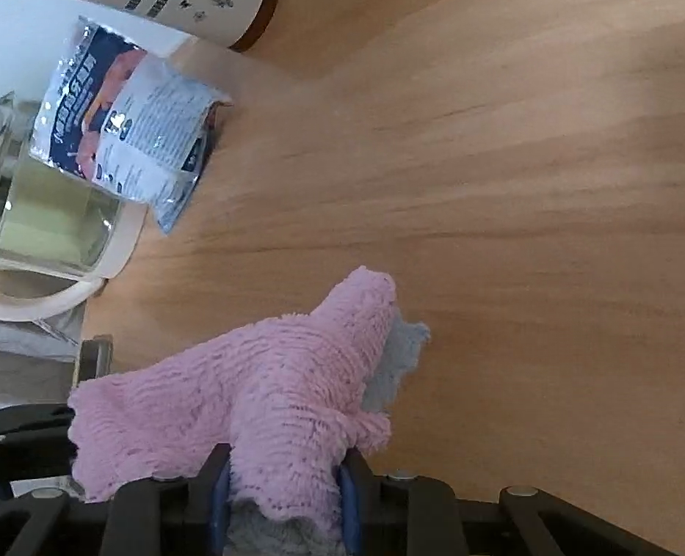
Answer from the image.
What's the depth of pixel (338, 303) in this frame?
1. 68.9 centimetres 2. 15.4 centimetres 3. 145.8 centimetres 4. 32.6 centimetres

2. 15.4 centimetres

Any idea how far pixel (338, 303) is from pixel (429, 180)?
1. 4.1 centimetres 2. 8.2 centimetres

2. 8.2 centimetres

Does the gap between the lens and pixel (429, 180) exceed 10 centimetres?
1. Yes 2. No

1. Yes

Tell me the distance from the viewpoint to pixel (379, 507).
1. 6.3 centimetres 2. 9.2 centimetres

2. 9.2 centimetres

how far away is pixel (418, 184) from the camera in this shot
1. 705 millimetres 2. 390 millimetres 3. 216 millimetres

3. 216 millimetres

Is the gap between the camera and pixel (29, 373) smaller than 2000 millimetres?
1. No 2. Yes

2. Yes

